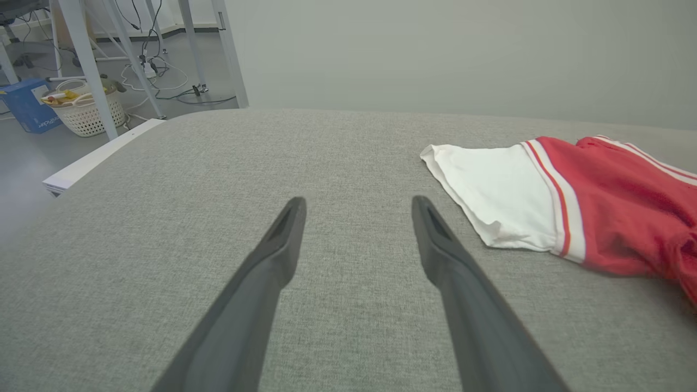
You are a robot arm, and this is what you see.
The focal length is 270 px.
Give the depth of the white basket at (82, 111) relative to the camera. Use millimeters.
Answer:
980 millimeters
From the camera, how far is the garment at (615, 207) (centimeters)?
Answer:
17.9 centimeters
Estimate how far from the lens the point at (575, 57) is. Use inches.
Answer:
20.0 inches
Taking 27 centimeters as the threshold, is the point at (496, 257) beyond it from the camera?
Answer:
No
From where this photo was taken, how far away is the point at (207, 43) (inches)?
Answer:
90.3 inches
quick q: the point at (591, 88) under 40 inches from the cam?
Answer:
Yes
